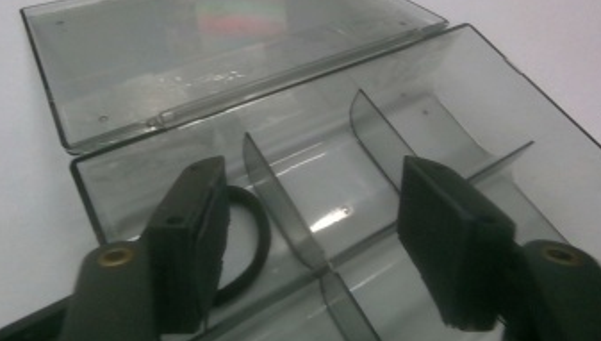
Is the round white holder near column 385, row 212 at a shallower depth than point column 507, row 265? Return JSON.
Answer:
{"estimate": null}
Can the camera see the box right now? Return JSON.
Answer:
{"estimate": true}
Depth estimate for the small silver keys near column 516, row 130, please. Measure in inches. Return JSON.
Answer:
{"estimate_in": null}
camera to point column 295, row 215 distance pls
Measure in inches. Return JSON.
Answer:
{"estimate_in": 5.6}
